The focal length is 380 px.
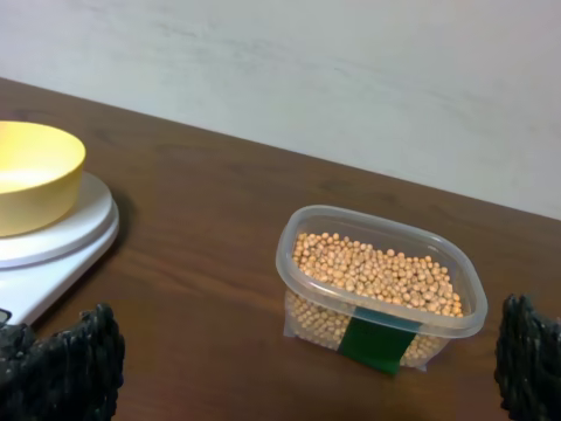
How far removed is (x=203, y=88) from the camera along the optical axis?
594 millimetres

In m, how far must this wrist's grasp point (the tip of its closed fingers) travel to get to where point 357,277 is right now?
0.206

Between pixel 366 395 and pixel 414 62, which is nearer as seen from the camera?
pixel 366 395

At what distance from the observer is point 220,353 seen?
0.283 meters

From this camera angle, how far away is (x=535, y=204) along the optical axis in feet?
1.999

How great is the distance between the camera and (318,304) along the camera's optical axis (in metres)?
0.258

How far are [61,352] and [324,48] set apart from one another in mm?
539

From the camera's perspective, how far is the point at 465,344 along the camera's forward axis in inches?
12.81

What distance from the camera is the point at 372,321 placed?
25.3cm

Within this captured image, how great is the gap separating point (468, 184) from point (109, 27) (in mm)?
608

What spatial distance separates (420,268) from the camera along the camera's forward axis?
0.324 m

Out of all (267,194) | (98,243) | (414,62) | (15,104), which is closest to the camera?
(98,243)

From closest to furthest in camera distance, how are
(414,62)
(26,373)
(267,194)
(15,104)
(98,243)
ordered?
(26,373), (98,243), (267,194), (414,62), (15,104)

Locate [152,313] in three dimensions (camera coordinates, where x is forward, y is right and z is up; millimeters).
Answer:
(305, -100, -82)

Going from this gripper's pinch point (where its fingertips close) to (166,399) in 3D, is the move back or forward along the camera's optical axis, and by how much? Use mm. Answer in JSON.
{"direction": "forward", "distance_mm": 155}

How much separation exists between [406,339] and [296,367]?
0.083 metres

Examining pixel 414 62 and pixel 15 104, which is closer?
pixel 414 62

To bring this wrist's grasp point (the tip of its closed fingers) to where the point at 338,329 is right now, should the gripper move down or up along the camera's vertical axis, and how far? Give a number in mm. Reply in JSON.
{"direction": "down", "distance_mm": 55}

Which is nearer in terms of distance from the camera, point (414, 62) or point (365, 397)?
point (365, 397)

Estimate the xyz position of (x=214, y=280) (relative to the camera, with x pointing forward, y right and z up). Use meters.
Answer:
(0.348, -0.059, -0.063)

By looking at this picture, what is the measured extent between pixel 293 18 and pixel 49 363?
0.543 meters

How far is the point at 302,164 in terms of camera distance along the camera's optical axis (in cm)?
58.9

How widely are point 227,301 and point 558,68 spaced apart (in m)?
0.547

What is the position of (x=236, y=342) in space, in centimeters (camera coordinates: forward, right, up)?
(29.4, -3.3, -10.1)

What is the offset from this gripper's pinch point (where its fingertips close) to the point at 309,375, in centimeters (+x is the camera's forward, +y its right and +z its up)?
(18.3, 1.6, -8.7)

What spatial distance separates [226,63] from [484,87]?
38.2 centimetres

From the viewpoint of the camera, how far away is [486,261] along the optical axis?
0.450m
